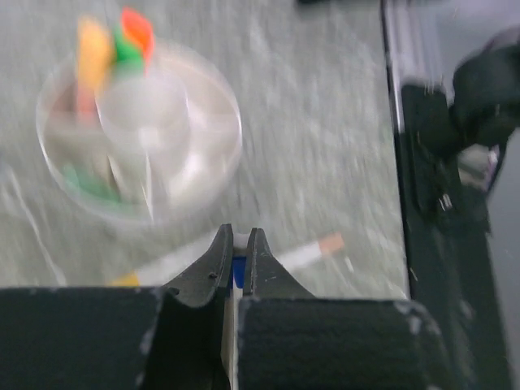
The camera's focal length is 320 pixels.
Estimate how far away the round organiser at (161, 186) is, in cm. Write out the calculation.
Real span: about 15.0 cm
Opposite edges: (42, 150), (240, 122)
Span in pixels = sqrt((240 - 42)^2 + (150 - 122)^2) = 200 px
Distance = focal length * real span / span in pixels = 320 * 15.0 / 200 = 24.0 cm
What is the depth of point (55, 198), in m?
0.306
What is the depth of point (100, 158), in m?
0.250
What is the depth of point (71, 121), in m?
0.260
